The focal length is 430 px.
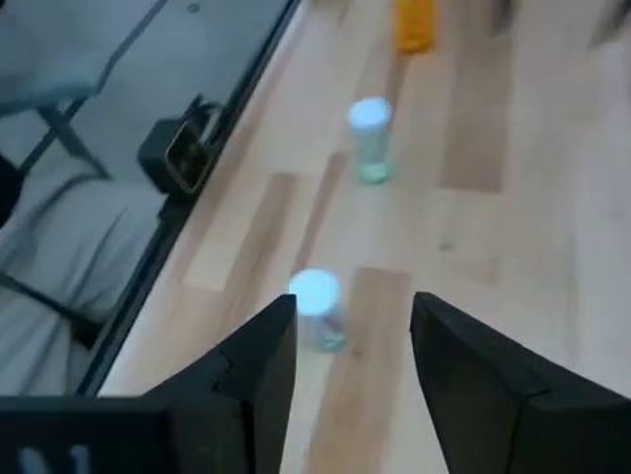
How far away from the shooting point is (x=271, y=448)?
75mm

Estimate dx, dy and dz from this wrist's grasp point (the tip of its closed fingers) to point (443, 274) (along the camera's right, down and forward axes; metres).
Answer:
(0.072, 0.005, 0.165)

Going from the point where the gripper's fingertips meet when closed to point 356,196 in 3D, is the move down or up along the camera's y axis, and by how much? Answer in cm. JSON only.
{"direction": "up", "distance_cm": 4.9}

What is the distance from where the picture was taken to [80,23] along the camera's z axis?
2.183 metres

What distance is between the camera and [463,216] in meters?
0.296

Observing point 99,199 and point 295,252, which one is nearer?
point 295,252

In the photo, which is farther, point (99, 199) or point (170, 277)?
point (99, 199)

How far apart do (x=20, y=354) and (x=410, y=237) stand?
49.7 cm

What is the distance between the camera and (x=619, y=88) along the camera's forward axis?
335 mm

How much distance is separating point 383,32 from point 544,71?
0.161 m

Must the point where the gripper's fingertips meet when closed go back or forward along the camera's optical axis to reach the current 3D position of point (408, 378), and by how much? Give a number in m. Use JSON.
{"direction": "forward", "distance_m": 0.133}

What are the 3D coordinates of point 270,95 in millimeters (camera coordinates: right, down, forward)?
(-43, -135, 408)

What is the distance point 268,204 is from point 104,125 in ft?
5.718

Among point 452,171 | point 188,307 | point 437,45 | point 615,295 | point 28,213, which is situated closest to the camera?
point 615,295

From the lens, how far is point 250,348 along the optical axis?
0.074 meters

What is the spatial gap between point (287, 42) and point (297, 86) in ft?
0.255

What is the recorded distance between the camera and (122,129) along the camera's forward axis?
174.8 centimetres

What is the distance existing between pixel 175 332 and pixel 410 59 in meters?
0.316

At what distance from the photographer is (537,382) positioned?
0.062 meters

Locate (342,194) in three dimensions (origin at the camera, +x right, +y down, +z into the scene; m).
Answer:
(0.021, -0.032, 0.325)

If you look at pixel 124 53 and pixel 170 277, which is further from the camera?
pixel 124 53

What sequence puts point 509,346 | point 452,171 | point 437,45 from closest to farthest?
point 509,346 < point 452,171 < point 437,45

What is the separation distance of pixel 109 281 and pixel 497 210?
0.500 m

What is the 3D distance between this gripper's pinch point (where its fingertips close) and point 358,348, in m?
0.156

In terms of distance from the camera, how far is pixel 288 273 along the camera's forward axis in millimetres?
295

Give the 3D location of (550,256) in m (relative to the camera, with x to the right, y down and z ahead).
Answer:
(0.148, 0.012, 0.268)

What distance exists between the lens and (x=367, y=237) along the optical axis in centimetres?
30.0
